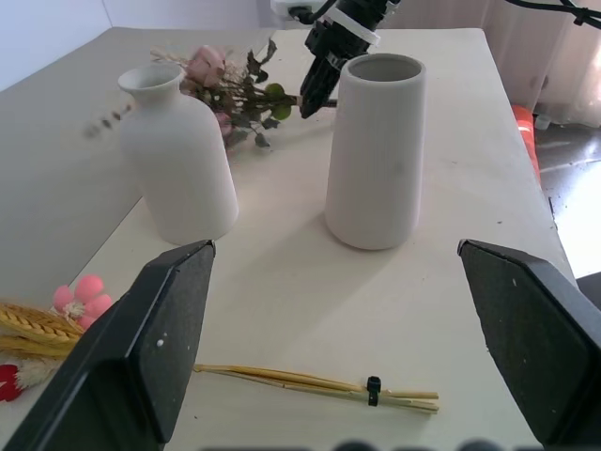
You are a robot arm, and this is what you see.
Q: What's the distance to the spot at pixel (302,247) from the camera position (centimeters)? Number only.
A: 32.6
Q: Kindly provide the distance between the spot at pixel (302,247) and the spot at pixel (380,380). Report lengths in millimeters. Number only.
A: 130
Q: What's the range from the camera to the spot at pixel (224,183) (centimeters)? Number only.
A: 32.5
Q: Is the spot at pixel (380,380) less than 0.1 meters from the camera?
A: no
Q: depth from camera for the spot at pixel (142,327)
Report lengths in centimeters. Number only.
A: 6.1
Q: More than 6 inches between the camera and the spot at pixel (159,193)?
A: yes
